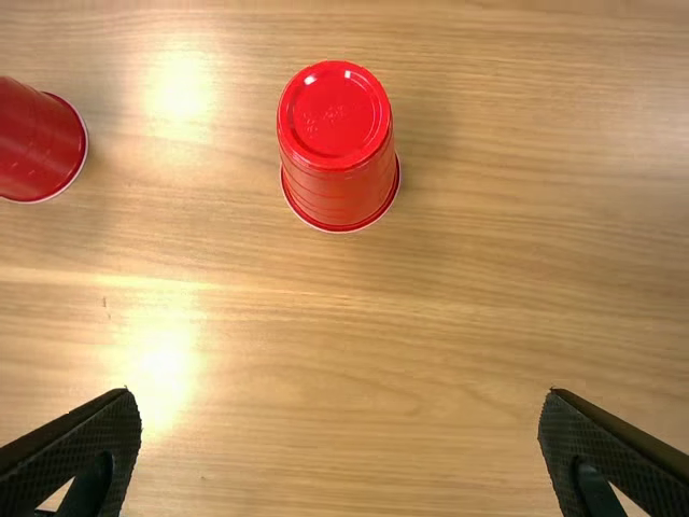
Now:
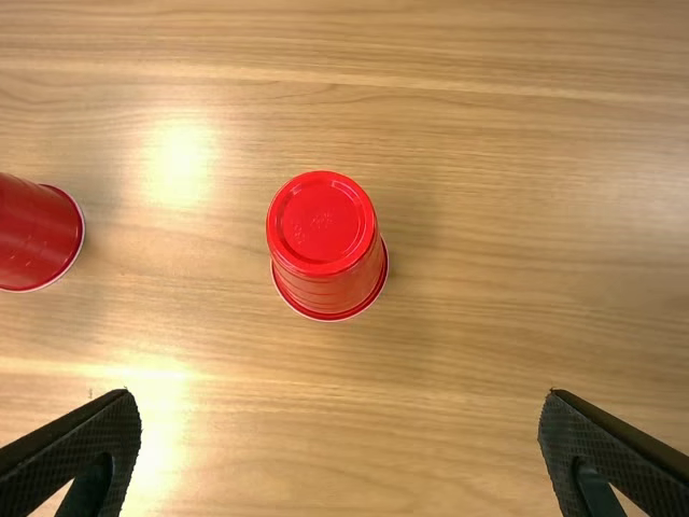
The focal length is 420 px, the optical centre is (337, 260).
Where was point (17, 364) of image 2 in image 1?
[31, 274]
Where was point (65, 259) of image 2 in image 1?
[69, 169]
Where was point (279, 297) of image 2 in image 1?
[288, 209]
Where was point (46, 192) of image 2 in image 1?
[46, 99]
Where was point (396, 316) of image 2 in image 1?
[407, 228]
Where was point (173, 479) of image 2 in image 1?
[188, 383]
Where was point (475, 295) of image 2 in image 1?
[488, 208]
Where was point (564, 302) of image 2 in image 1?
[579, 216]
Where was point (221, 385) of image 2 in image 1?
[232, 294]
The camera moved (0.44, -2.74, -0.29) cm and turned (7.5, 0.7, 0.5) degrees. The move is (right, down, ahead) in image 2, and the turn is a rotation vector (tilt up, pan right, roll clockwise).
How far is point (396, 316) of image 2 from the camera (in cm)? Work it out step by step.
Same point in image 1: (407, 228)
Lens distortion: small
Corrected for the turn = (407, 228) rotated by (-7.5, -0.7, -0.5) degrees = (402, 282)
Disparity in y = 282 − 316 = -34 px
Pixels from centre = 282 − 260 = 22 px
Depth = (focal length × move down − pixels from centre × move ahead) / disparity = (420 × (-2.74) − 22 × (-0.29)) / (-34) = (-1150.8 − (-6.38)) / (-34) = -1144.42 / (-34) = 33.7 cm
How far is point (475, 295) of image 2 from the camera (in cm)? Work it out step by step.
Same point in image 1: (488, 208)
Lens distortion: small
Corrected for the turn = (488, 208) rotated by (-7.5, -0.7, -0.5) degrees = (481, 262)
Disparity in y = 262 − 295 = -33 px
Pixels from centre = 262 − 260 = 2 px
Depth = (focal length × move down − pixels from centre × move ahead) / disparity = (420 × (-2.74) − 2 × (-0.29)) / (-33) = (-1150.8 − (-0.58)) / (-33) = -1150.22 / (-33) = 34.9 cm
